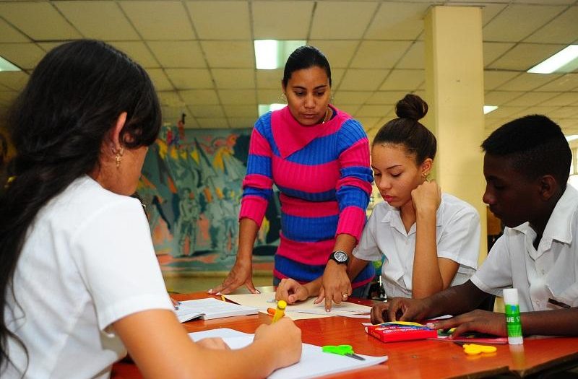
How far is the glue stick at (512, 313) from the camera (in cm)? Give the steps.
Edges: (509, 288), (516, 345)
Actual size across the view: about 11.2 cm
Size in pixels = sqrt((516 - 509)^2 + (345 - 288)^2) = 57 px
Focal length: about 490 px
Distance from the camera = focal length * actual size / size in pixels = 490 * 11.2 / 57 = 96.3 cm
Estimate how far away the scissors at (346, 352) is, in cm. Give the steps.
Edges: (321, 348), (365, 358)
Actual size across the view: about 8.3 cm
Size in pixels = sqrt((365 - 321)^2 + (358 - 348)^2) = 45 px
Distance from the camera = focal length * actual size / size in pixels = 490 * 8.3 / 45 = 90.4 cm
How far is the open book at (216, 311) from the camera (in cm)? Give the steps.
Edges: (177, 316), (256, 308)
Actual size across the view: about 22.5 cm
Size in pixels = sqrt((256 - 177)^2 + (316 - 308)^2) = 79 px
Distance from the camera = focal length * actual size / size in pixels = 490 * 22.5 / 79 = 139.6 cm
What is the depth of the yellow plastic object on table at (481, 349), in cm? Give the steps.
Edges: (463, 349), (496, 349)
Actual size across the view: about 6.1 cm
Size in pixels = 496 - 463 = 33 px
Distance from the camera = focal length * actual size / size in pixels = 490 * 6.1 / 33 = 90.6 cm
